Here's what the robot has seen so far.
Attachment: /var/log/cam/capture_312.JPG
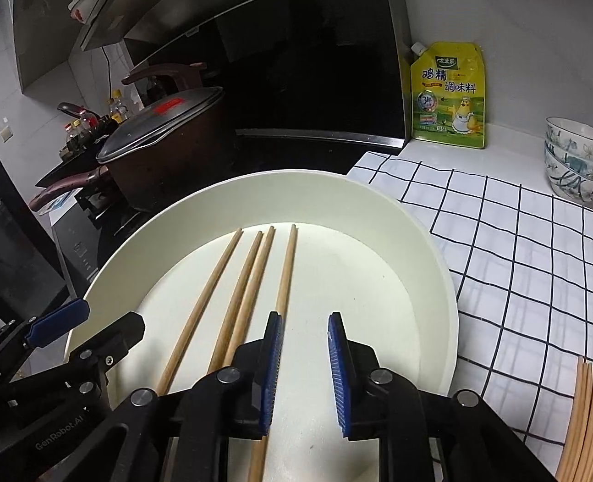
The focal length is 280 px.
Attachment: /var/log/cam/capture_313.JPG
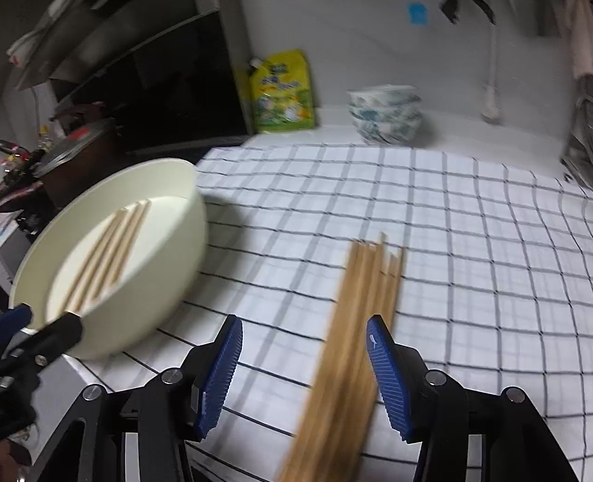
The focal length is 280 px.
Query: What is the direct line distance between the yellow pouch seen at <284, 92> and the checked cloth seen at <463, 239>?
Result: Roughly 44.5 centimeters.
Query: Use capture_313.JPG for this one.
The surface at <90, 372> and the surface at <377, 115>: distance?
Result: Roughly 48.7 centimeters.
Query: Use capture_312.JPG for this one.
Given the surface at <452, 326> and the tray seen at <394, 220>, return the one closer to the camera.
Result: The surface at <452, 326>.
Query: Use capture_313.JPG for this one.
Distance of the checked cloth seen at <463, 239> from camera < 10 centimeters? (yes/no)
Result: No.
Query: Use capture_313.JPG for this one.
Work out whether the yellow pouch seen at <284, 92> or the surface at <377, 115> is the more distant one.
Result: The yellow pouch seen at <284, 92>.
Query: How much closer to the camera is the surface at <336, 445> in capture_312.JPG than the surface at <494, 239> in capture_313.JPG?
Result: 12.1 centimeters.
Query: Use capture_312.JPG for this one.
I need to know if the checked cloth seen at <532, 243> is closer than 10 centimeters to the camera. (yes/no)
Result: No.
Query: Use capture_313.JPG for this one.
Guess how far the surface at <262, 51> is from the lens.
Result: Roughly 49.5 centimeters.
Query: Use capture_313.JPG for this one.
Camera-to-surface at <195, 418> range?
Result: Roughly 6.2 centimeters.
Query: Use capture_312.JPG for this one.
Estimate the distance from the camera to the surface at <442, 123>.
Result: Roughly 37.8 centimeters.
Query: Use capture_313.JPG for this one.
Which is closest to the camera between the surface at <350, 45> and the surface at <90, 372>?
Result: The surface at <90, 372>.
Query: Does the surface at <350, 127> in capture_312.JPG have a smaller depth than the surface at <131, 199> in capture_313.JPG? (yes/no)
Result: No.
